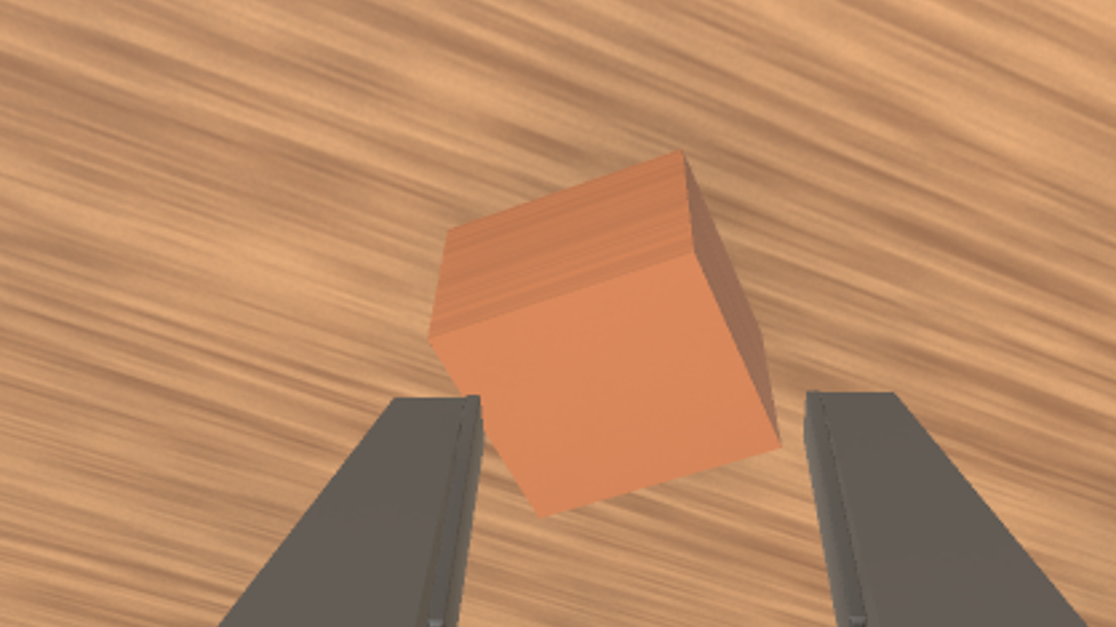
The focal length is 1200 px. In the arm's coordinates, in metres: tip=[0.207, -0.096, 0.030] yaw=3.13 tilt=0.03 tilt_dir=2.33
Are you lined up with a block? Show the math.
Block: at (604, 337)
Spot straight below the gripper: (631, 149)
Gap right in the image ≈ -0.004 m
Gap up in the image ≈ -0.013 m
Image right, in the arm's axes = (cos(yaw), sin(yaw)) = (cos(3.13), sin(3.13)) = (-1.000, 0.012)
Image up, in the arm's axes = (-sin(yaw), cos(yaw)) = (-0.012, -1.000)
Move = gap right × image right + gap up × image up = -0.004 × (-1.000, 0.012) + (-0.013) × (-0.012, -1.000) = (0.004, 0.013) m
Target = tip + move = (0.207, -0.096) + (0.004, 0.013) = (0.211, -0.083) m
Length of the move = √(0.004² + 0.013²) = 0.014 m
Lined up (within 0.02 m)? 0.014 < 0.02, so yes
